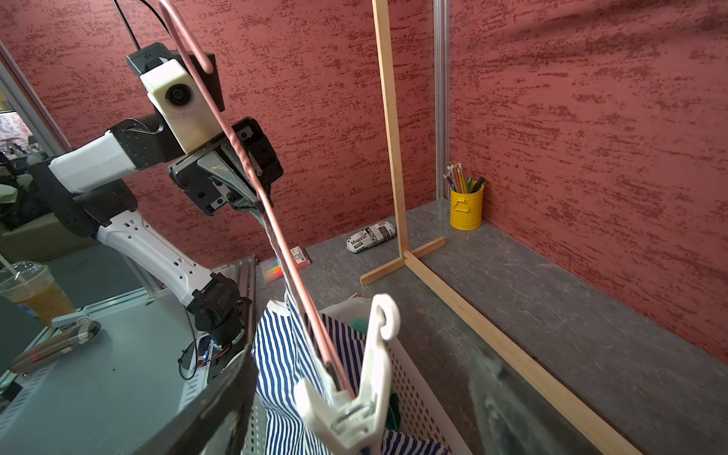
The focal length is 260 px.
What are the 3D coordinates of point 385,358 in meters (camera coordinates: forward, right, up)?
(0.087, 0.009, -0.044)

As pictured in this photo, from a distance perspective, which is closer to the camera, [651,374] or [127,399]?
[651,374]

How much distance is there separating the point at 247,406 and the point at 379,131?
2.688 ft

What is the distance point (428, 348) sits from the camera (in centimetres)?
49.0

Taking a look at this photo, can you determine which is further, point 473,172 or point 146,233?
point 473,172

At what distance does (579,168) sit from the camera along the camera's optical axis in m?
0.52

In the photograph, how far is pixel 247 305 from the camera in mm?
659

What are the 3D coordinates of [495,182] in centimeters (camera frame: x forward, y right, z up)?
(74.1, 39.6, 11.0)

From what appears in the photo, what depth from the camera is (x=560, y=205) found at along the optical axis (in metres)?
0.58

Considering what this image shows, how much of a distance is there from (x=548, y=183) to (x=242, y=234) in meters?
0.85

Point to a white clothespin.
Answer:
[372, 363]

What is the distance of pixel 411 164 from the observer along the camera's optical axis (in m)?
0.92

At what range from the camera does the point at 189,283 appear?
1.582ft

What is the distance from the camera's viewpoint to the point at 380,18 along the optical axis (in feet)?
1.43

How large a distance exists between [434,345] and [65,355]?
885mm

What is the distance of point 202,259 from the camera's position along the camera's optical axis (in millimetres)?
809

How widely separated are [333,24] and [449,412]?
838 mm

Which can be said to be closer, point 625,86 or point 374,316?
point 374,316
